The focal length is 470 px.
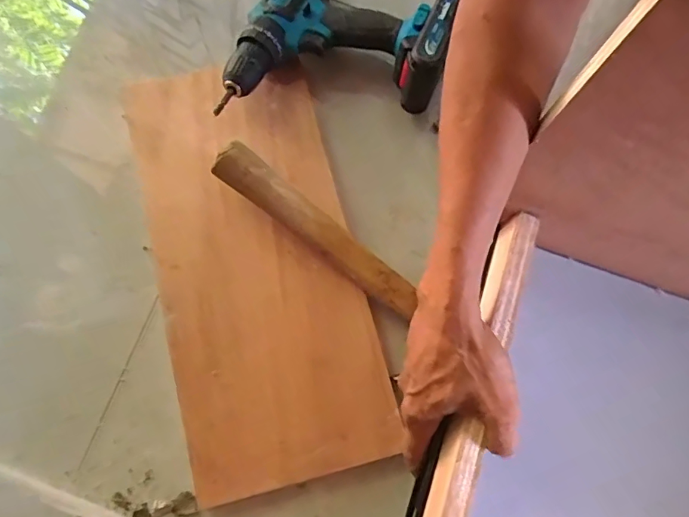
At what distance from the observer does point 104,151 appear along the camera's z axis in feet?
1.664

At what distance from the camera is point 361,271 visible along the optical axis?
446 mm

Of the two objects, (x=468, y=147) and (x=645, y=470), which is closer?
(x=468, y=147)

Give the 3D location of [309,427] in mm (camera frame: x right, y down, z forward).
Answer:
(-33, 159, 442)

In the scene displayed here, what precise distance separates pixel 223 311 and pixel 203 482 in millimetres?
154

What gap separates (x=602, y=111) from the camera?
0.274 metres

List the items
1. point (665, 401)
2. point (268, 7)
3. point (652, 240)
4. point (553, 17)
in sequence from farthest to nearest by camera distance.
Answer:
point (268, 7), point (665, 401), point (652, 240), point (553, 17)

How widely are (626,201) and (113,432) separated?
0.478 metres

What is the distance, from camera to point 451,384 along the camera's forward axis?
0.329 m

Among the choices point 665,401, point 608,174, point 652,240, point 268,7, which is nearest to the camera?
point 608,174

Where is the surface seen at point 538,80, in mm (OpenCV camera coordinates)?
(120, -110, 301)

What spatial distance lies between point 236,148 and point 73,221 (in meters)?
0.198

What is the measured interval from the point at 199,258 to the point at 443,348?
0.855 feet

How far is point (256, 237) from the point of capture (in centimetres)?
46.9

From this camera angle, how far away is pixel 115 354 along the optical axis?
458mm

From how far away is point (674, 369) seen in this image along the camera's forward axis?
0.430 m

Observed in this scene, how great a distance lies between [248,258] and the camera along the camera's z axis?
46.7 centimetres

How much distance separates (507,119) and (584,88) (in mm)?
49

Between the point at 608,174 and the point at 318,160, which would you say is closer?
the point at 608,174

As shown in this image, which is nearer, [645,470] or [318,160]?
[645,470]

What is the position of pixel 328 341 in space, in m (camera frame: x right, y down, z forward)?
(-0.017, 0.081, 0.465)

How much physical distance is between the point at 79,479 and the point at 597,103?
0.509 m

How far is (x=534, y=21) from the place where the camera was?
0.934ft
